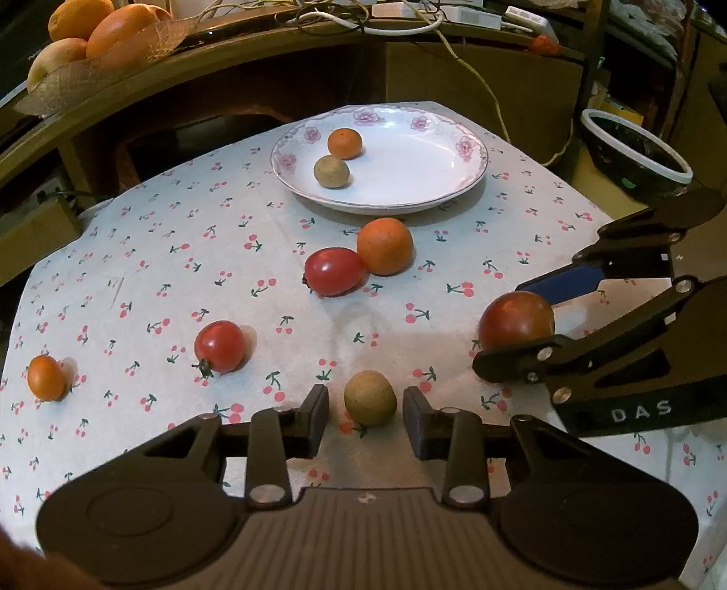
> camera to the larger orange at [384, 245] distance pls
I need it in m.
That's 0.195 m.
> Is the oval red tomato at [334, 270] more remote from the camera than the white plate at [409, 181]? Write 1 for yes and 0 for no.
0
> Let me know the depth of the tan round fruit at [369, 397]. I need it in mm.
Somewhere near 144 mm.
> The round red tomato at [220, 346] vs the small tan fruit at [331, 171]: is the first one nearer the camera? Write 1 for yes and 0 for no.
1
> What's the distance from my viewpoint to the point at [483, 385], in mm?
Looks like 170 mm.
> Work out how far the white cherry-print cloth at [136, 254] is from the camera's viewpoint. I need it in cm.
About 24.0 cm.
